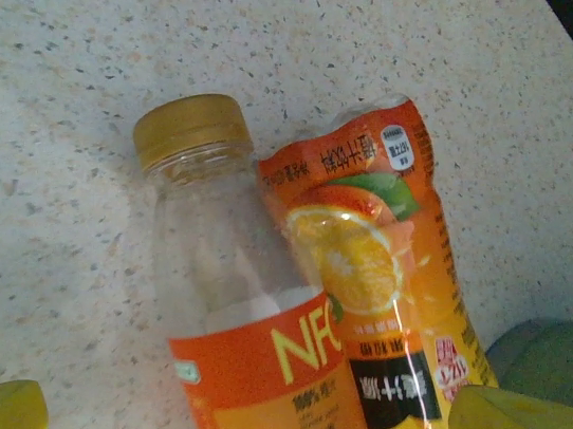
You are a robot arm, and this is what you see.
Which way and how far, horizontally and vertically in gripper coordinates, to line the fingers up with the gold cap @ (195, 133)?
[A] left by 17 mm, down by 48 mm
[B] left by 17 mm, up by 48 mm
[B] left by 17 mm, up by 48 mm
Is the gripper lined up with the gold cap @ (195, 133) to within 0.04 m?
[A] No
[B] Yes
[A] No
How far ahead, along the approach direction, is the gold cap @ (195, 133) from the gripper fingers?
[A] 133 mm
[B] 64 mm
[B] 64 mm
